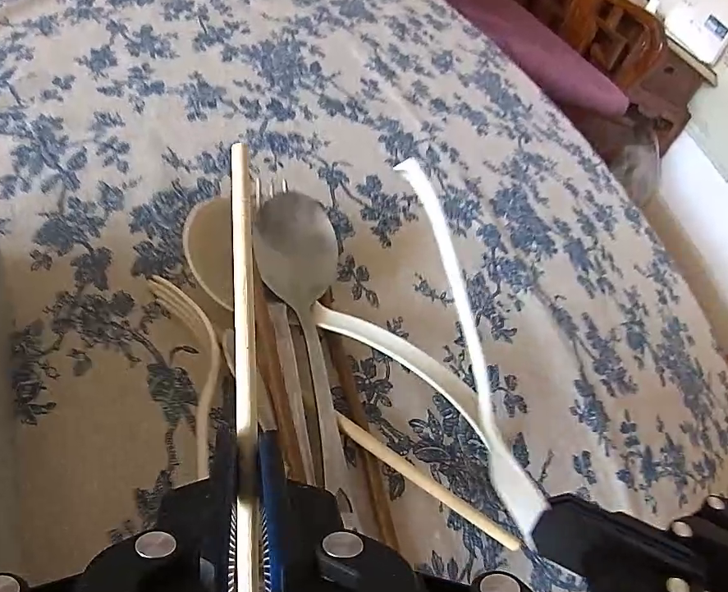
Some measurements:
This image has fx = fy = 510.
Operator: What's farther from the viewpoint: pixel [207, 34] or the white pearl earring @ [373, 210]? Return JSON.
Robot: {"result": null}
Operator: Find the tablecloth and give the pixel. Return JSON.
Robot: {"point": [102, 75]}
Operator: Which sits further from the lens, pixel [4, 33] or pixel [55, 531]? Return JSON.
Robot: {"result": "pixel [4, 33]"}
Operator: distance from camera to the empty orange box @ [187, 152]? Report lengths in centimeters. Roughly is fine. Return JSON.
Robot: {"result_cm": null}
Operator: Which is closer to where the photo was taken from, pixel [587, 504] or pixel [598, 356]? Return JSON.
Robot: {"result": "pixel [587, 504]"}
